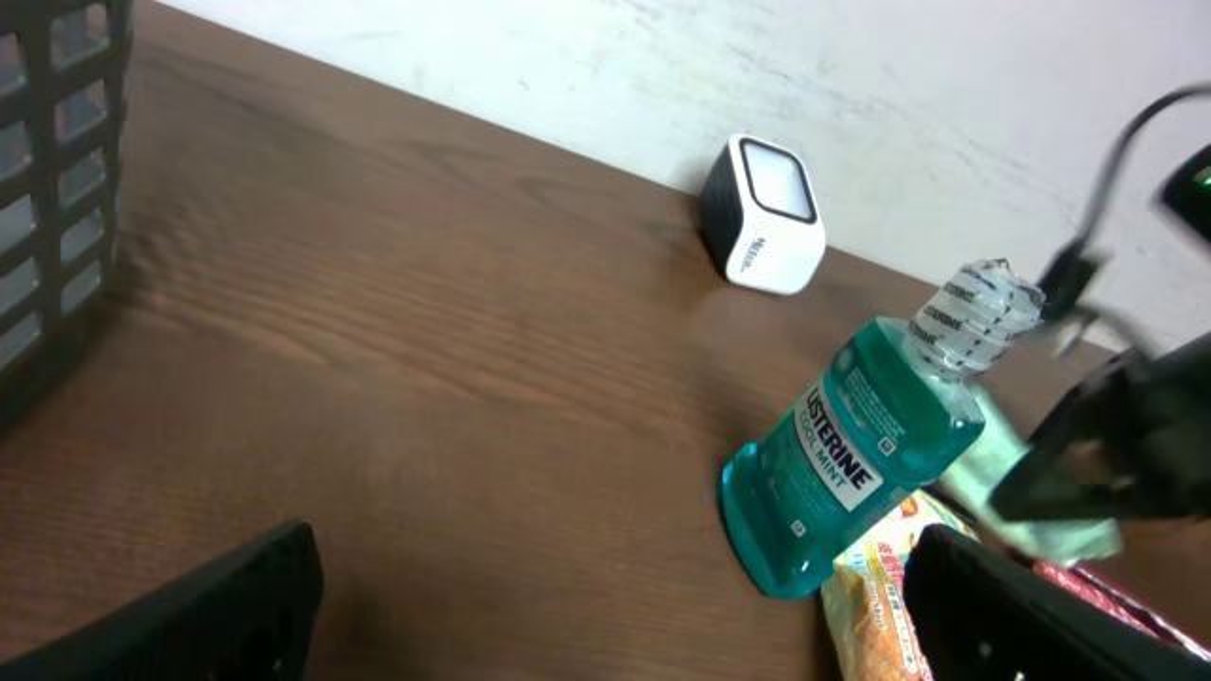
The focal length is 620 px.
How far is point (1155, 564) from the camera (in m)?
0.467
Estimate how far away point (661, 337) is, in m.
0.427
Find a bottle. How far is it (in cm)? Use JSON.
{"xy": [884, 419], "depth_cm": 24.2}
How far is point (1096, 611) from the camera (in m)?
0.066
